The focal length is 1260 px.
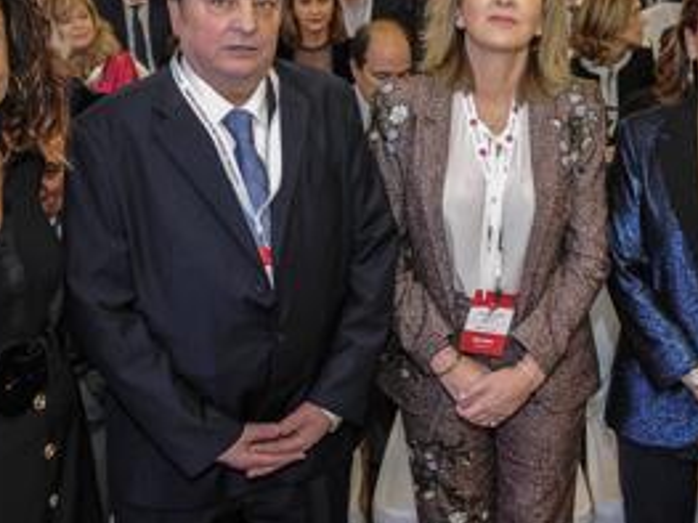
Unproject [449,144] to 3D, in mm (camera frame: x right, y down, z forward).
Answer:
(201, -233, 2498)

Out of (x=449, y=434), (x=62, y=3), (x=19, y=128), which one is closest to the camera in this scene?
(x=19, y=128)

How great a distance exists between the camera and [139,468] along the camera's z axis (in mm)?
2421

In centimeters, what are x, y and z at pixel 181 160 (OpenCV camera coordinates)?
(-29, -18, 225)

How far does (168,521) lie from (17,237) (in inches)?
25.2

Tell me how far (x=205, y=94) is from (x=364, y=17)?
4106 millimetres

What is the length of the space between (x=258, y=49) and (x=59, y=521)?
92 centimetres

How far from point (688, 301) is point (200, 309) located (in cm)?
98

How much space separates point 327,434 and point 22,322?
0.64m

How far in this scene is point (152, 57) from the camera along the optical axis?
6231 millimetres

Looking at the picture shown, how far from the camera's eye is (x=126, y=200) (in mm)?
2261

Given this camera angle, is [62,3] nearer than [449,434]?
No

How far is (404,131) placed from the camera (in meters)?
2.52

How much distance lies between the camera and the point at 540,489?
2.62m

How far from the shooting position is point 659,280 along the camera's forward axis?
2.55m

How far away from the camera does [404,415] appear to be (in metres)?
2.65

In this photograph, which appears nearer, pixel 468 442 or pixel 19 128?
pixel 19 128

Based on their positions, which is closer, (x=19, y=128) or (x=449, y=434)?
(x=19, y=128)

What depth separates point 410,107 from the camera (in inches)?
99.2

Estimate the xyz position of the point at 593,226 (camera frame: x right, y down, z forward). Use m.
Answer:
(0.50, -0.07, 2.56)

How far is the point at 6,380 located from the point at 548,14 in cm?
123

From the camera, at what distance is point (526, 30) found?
2.44 meters

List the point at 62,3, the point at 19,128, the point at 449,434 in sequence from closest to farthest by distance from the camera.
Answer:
the point at 19,128
the point at 449,434
the point at 62,3
